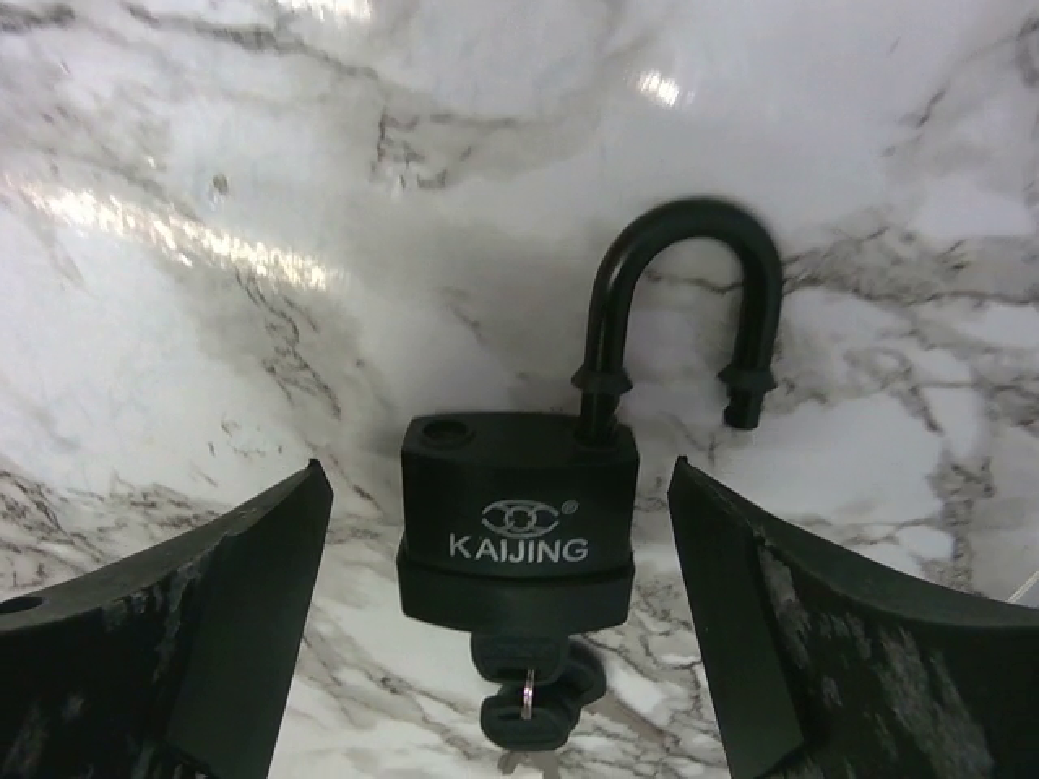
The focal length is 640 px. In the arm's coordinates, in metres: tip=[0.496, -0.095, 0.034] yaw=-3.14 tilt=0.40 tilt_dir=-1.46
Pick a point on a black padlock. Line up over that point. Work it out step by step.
Black padlock: at (517, 495)
Going straight down, the gripper lands at: (497, 477)
Offset right in the image: about 0.005 m
Offset up in the image: about 0.003 m
Image right, in the arm's axes = (cos(yaw), sin(yaw)) = (cos(-3.14), sin(-3.14)) = (-1.000, -0.002)
Image up, in the arm's axes = (-sin(yaw), cos(yaw)) = (0.002, -1.000)
Move = offset right * image right + offset up * image up = 0.005 * (-1.000, -0.002) + 0.003 * (0.002, -1.000) = (-0.005, -0.003) m
Target = tip + move = (0.496, -0.095) + (-0.005, -0.003) = (0.491, -0.098) m
Distance to move = sqrt((-0.005)^2 + (-0.003)^2) = 0.006 m
Lined up already (within 0.02 m)? 0.006 < 0.02, so yes
